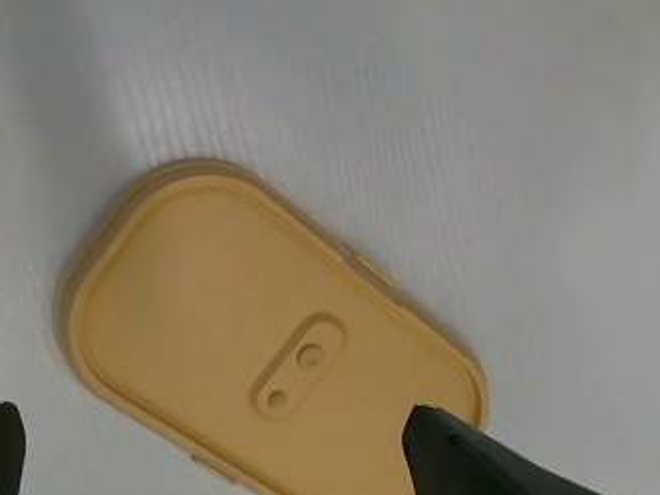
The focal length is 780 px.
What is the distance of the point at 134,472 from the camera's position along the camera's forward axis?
0.295 m

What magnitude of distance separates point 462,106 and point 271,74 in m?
0.078

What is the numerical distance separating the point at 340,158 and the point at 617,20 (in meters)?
0.124

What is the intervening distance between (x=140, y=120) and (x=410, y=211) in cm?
11.2

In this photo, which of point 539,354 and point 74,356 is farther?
point 539,354

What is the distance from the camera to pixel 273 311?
29.5 cm

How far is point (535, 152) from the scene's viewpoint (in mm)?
329

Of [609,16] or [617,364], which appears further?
[617,364]

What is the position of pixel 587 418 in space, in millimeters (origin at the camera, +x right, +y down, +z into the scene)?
(119, 80, 372)

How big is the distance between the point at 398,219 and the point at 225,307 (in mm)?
78

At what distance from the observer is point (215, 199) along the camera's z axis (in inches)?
10.93

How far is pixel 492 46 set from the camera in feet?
1.023

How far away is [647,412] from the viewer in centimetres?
38.4

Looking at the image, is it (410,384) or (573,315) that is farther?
(573,315)

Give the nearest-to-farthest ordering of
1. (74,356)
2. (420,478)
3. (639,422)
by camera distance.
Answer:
1. (420,478)
2. (74,356)
3. (639,422)

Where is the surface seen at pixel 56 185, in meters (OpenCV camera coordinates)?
(-0.095, -0.022, 0.263)

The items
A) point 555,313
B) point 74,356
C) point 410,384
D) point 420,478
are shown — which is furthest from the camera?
point 555,313

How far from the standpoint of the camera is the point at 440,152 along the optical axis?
1.029 ft

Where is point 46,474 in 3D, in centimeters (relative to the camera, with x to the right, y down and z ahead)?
(-10.9, 8.7, 28.2)

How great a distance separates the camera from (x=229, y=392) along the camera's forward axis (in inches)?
11.65

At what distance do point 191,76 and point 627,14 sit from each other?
176 mm

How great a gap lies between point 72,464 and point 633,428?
0.263 meters

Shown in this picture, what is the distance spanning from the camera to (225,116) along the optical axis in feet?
0.918
